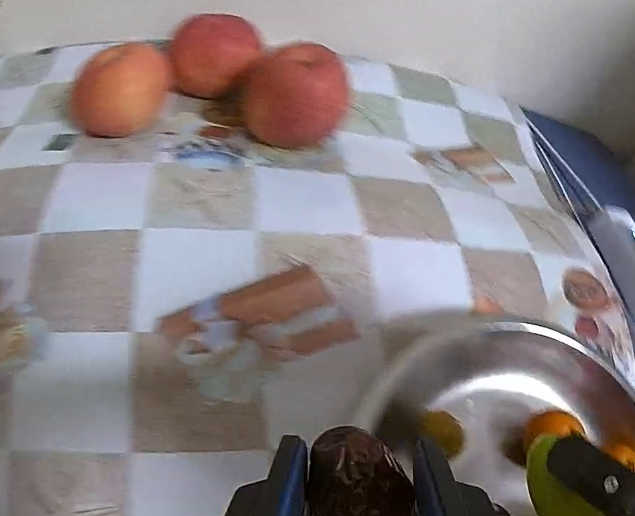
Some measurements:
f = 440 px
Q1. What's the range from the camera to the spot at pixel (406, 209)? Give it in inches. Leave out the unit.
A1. 11.7

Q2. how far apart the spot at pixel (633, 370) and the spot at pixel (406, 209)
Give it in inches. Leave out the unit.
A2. 8.7

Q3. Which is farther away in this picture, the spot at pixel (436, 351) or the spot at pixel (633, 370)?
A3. spot at pixel (633, 370)

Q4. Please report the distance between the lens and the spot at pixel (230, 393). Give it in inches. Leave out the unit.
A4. 8.0

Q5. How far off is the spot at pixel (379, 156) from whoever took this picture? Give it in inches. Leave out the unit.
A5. 13.3

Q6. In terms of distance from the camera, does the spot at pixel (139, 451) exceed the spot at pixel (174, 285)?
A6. no

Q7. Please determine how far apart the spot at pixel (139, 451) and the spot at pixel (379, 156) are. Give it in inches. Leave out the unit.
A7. 10.5

